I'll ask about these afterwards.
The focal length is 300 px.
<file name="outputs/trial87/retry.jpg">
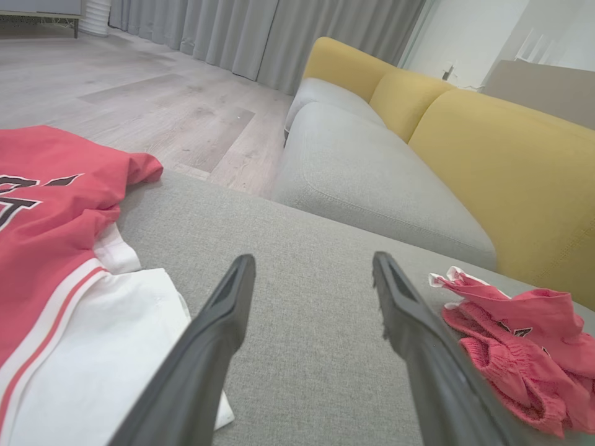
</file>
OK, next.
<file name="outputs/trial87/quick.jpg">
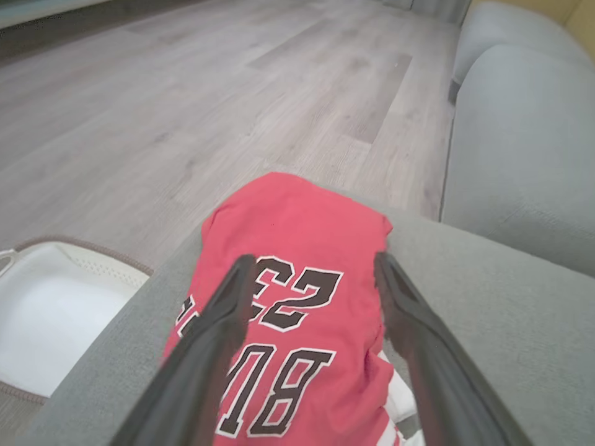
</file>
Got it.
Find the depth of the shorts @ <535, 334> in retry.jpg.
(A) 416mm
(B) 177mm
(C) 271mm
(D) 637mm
(C) 271mm
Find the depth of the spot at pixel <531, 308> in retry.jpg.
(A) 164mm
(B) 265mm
(B) 265mm
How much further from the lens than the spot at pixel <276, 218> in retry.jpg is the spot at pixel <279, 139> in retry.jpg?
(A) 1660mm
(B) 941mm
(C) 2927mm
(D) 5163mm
(A) 1660mm
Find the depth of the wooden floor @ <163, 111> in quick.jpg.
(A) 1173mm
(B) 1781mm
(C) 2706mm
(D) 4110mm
(A) 1173mm
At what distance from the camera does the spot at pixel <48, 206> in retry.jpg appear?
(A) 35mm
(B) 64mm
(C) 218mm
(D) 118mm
(C) 218mm
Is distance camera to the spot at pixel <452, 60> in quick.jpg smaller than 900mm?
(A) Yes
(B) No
(B) No
